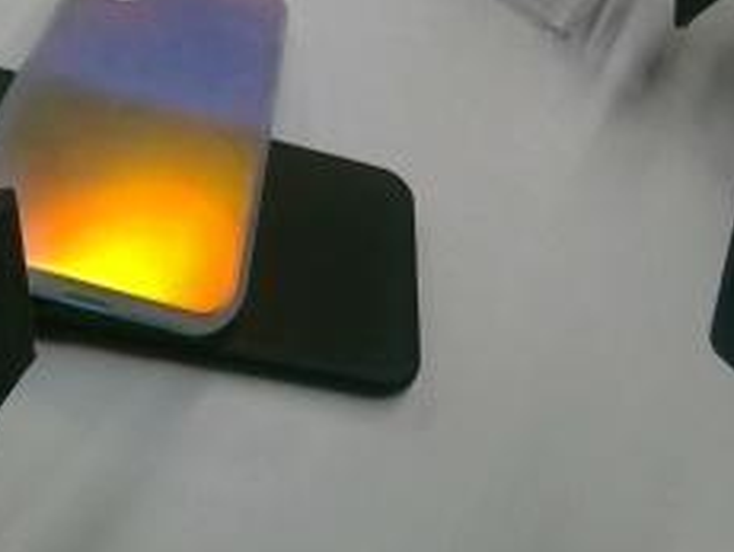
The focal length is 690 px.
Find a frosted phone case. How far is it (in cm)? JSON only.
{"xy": [126, 141], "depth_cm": 19.1}
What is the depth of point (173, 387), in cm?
18.0
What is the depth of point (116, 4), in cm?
22.3
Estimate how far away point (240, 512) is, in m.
0.170
